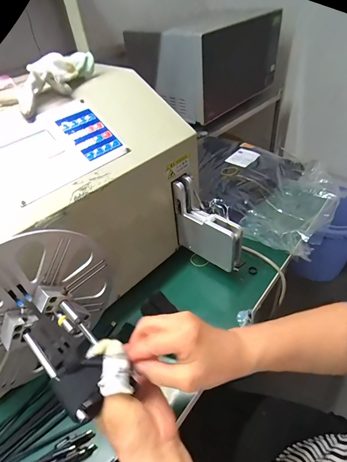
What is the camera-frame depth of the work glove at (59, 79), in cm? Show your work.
Edge pixels: (17, 98), (92, 54)
Actual size parallel to the image plane ≈ 12.3 cm
Apparent size = √((92 - 17)² + (98 - 54)²) = 87 px
Focal length ≈ 280 px
Depth = focal length × actual size / apparent size = 280 × 12.3 / 87 = 39.6 cm
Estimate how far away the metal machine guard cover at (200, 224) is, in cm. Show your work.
Edge pixels: (172, 188), (240, 256)
Actual size parallel to the image plane ≈ 16.9 cm
Apparent size = √((240 - 172)² + (256 - 188)²) = 96 px
Depth = focal length × actual size / apparent size = 280 × 16.9 / 96 = 49.3 cm
